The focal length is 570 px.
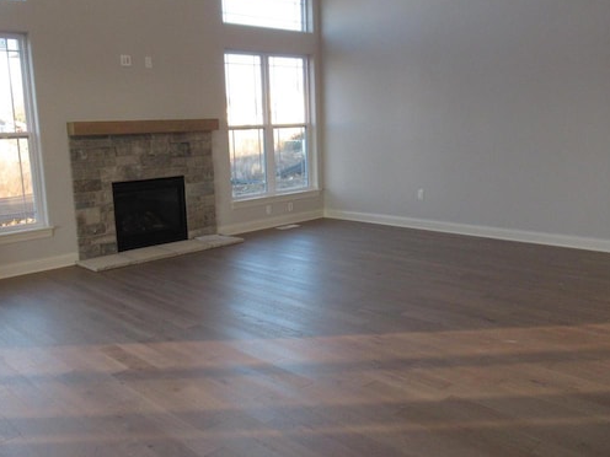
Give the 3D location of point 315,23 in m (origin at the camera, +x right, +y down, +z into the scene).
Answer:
(0.13, -2.65, 7.39)

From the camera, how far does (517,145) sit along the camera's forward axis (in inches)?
233

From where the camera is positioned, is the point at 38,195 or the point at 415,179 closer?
the point at 38,195

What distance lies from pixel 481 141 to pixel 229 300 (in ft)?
11.3

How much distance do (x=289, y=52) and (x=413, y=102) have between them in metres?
1.71

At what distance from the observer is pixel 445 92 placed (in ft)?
20.8

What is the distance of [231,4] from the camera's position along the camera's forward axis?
21.7 ft

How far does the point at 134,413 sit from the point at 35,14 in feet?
13.1

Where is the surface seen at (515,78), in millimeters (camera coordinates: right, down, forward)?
(2106, -1508, 5802)

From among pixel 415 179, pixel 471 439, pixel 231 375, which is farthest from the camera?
pixel 415 179

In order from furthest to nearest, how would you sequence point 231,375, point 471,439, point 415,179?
point 415,179 > point 231,375 > point 471,439

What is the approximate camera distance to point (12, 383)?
290 centimetres

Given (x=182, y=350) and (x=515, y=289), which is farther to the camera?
(x=515, y=289)

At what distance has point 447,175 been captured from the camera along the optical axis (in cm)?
650

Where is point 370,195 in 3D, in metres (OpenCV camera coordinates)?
(0.83, -0.41, 7.30)

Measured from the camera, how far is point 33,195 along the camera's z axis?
528cm

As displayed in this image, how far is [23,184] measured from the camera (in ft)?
17.1

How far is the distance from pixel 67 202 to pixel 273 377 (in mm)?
3423

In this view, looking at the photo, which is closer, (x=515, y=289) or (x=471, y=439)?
(x=471, y=439)

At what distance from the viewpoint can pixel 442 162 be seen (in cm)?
652

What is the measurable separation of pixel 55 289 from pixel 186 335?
1.74 m

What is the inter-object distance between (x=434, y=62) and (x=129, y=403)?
5.09 metres

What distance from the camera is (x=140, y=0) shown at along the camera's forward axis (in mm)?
5684
